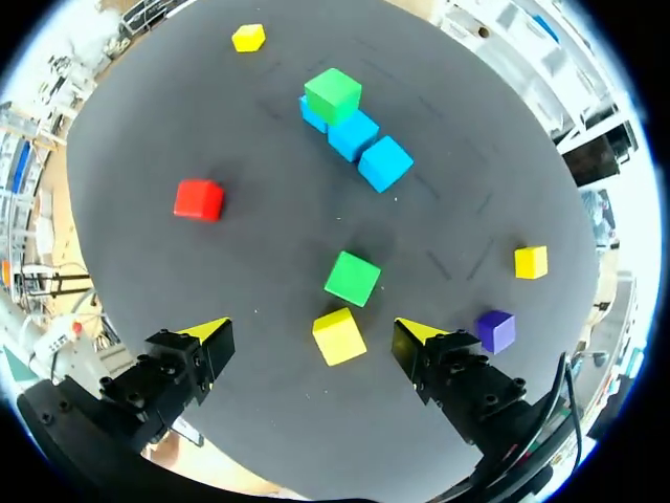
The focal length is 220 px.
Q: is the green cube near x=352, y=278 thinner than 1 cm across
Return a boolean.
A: false
